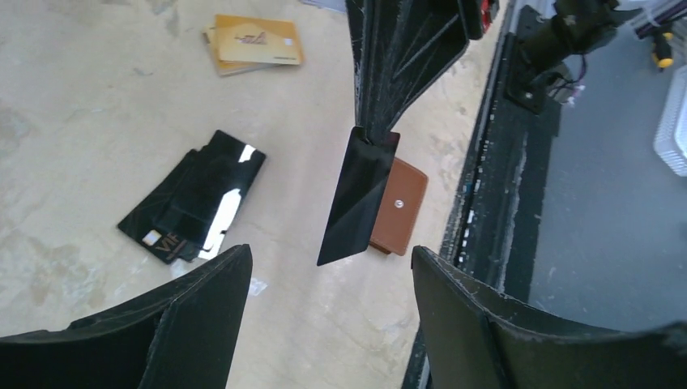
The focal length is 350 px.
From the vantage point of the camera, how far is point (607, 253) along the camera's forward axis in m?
0.515

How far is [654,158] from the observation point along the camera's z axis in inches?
24.55

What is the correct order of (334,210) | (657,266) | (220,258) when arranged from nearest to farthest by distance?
(220,258), (334,210), (657,266)

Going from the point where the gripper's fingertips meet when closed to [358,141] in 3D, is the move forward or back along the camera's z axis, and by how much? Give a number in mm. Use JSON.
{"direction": "forward", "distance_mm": 48}

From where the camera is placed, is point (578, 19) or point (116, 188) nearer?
point (116, 188)

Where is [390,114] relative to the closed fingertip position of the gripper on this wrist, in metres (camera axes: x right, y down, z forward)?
(0.031, -0.070, 0.045)

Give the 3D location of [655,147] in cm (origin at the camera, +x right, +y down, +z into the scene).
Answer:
(56.0, -9.1, 62.9)

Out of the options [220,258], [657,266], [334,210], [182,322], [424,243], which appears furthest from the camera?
[657,266]

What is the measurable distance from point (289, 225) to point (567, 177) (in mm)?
430

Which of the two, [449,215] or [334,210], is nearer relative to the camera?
[334,210]

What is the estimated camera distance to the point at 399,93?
0.191 m

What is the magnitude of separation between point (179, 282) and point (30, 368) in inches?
2.16

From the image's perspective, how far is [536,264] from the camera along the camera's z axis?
0.457 meters

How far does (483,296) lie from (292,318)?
0.897 ft

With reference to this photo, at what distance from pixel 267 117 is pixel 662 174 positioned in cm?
69.8

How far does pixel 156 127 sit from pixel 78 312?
169mm

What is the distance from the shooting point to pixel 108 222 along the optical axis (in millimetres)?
294

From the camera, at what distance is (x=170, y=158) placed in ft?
1.066

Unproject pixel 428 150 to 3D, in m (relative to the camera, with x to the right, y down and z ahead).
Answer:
(0.101, -0.060, 0.444)

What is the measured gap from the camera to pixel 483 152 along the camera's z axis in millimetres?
477

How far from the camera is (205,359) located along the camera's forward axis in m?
0.098

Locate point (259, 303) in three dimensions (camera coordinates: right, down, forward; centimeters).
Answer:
(-8.3, 9.9, 32.5)

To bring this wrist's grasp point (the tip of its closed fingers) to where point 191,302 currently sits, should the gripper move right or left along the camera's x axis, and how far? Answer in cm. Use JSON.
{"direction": "left", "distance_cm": 3.3}

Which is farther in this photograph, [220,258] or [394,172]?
[394,172]

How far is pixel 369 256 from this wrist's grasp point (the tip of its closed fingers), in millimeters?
235

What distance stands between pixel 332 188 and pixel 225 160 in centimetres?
11.4

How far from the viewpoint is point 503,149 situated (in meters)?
0.488
